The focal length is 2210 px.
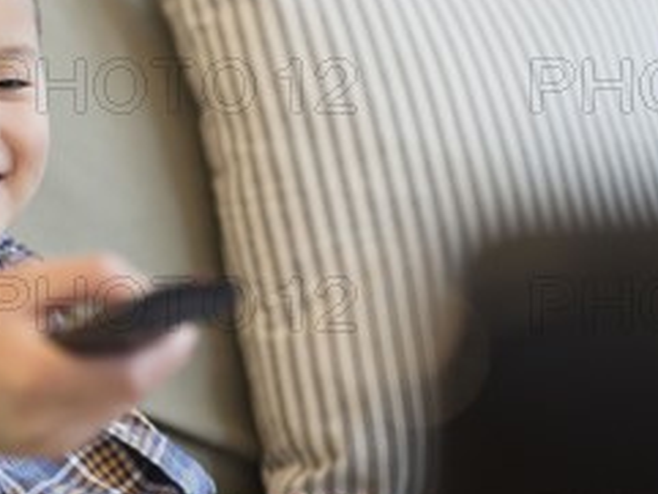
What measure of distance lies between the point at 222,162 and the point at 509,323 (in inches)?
43.2

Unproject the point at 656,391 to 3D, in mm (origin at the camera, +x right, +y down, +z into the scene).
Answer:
(91, 40, 619)

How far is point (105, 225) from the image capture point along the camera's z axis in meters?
1.64

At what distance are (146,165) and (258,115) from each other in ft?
0.31

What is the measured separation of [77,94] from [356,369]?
0.30 meters

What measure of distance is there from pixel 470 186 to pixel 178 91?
0.80 ft

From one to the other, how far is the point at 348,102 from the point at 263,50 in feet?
0.25

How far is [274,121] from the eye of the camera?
66.2 inches

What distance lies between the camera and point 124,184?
5.48 ft

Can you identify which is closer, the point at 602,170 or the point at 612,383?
the point at 612,383

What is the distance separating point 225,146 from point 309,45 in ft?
0.33

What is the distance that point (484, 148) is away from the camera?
5.56 feet

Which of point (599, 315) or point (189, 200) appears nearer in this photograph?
point (599, 315)

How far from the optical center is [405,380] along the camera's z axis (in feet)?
5.44

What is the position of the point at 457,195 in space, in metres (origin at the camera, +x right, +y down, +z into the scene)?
(0.10, -0.04, 1.69)

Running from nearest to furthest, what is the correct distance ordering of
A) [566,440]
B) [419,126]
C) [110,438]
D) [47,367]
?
1. [566,440]
2. [47,367]
3. [110,438]
4. [419,126]

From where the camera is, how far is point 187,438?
5.34 ft

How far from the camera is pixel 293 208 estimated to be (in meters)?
1.66

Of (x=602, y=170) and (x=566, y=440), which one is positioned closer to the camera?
(x=566, y=440)

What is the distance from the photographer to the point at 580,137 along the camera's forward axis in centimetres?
171

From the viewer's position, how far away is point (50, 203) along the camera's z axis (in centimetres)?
162

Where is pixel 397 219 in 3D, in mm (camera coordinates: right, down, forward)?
(52, -21, 1675)

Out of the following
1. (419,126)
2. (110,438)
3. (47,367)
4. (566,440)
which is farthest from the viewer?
(419,126)
